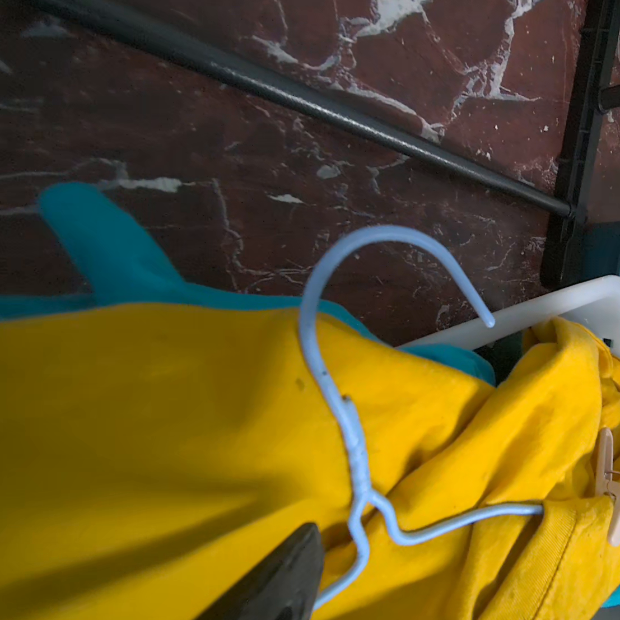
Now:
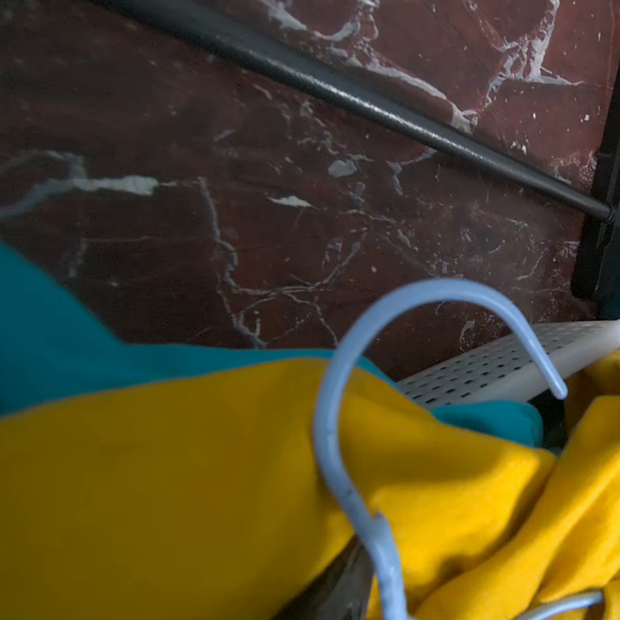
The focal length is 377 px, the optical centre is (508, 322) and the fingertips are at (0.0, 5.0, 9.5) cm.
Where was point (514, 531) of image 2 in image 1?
[458, 433]
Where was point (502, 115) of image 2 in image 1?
[467, 127]
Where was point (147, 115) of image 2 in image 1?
[174, 131]
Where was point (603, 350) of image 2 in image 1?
[544, 313]
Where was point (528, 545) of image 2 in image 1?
[468, 442]
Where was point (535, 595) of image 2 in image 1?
[482, 497]
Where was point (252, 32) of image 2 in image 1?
[254, 65]
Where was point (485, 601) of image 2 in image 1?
[435, 486]
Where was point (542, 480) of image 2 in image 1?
[482, 399]
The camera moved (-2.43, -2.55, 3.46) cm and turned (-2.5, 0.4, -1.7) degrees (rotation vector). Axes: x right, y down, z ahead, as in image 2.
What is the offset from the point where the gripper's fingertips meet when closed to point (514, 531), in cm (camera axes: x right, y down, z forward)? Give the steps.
In image 1: (458, 433)
Lens distortion: small
Without the rotation = (458, 433) rotated by (2.5, -0.4, 1.7) degrees = (453, 414)
Shift in y = 414 - 531 = -117 px
Pixels from centre = 414 - 322 = 92 px
Depth = (focal length * move down - pixels from centre * move ahead) / shift = (377 * (-2.55) - 92 * 3.46) / (-117) = (-961.35 - 318.32) / (-117) = -1279.67 / (-117) = 10.9 cm
Right of the camera: about 0.2 cm
Down from the camera: about 5.6 cm
From the fingertips = (right, down, depth) - fingertips = (0.2, 5.6, 10.9) - (0.0, 5.0, 9.5) = (0.2, 0.6, 1.4) cm
Between the fingers? maybe
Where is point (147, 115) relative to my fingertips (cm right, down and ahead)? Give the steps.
In image 1: (174, 131)
Lens distortion: small
Without the rotation = (174, 131) rotated by (2.5, -0.4, 1.7) degrees = (167, 98)
Shift in x = 167 - 147 = 20 px
Pixels from centre = 167 - 508 = -341 px
Depth = (focal length * move right - pixels from centre * move ahead) / shift = (377 * (-2.43) - (-341) * 3.46) / 20 = (-916.11 - (-1179.86)) / 20 = 263.75 / 20 = 13.2 cm
Right of the camera: about -12.7 cm
Down from the camera: about -6.8 cm
From the fingertips = (right, down, depth) - fingertips = (-12.7, -6.8, 13.2) - (0.0, 5.0, 9.5) = (-12.7, -11.8, 3.7) cm
Between the fingers? no
